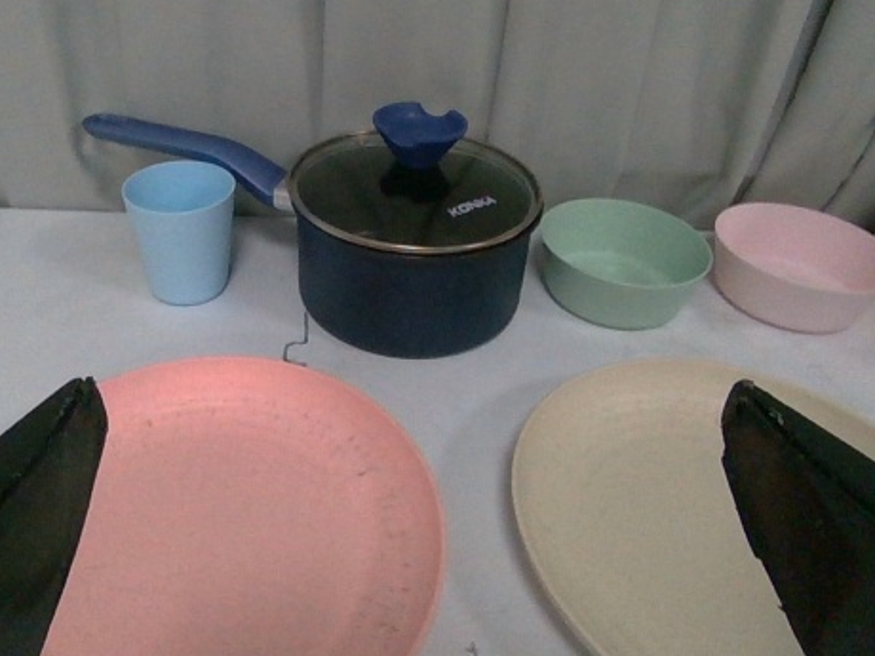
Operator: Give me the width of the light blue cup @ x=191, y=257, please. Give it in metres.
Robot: Maybe 0.064 m.
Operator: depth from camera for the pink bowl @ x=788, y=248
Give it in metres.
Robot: Estimated at 0.599 m.
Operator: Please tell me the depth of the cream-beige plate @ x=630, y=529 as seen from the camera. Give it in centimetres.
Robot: About 37.8 cm.
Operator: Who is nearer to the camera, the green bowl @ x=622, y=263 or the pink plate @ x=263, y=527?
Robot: The pink plate is nearer the lens.
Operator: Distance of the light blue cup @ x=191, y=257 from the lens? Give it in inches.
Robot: The light blue cup @ x=191, y=257 sits about 20.3 in away.
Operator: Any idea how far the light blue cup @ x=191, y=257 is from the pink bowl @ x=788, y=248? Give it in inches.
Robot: Somewhere around 18.3 in.
